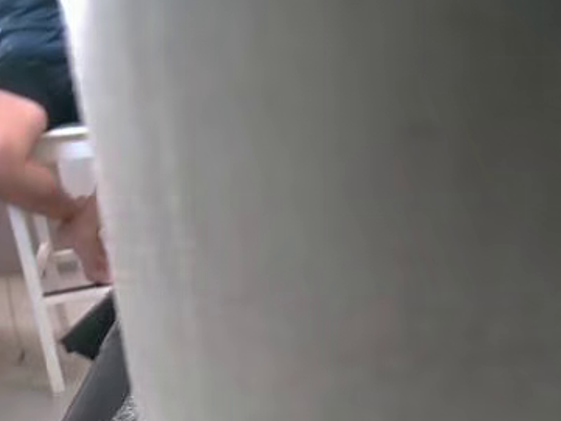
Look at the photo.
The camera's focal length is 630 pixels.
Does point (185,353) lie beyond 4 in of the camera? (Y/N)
N.
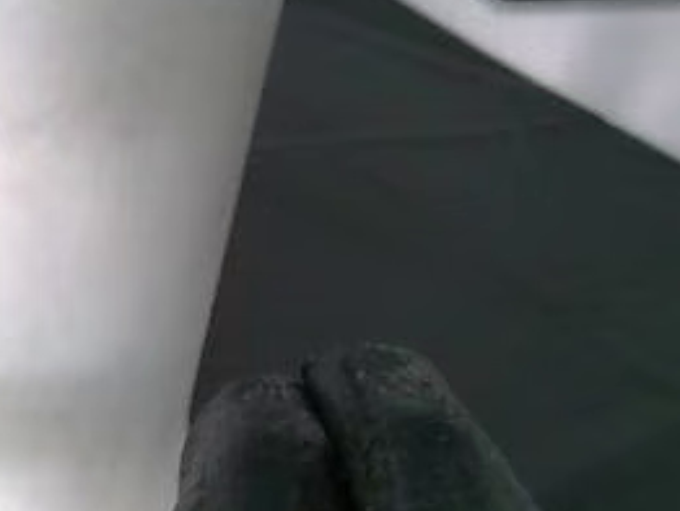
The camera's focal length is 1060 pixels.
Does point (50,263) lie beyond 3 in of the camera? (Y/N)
Y.
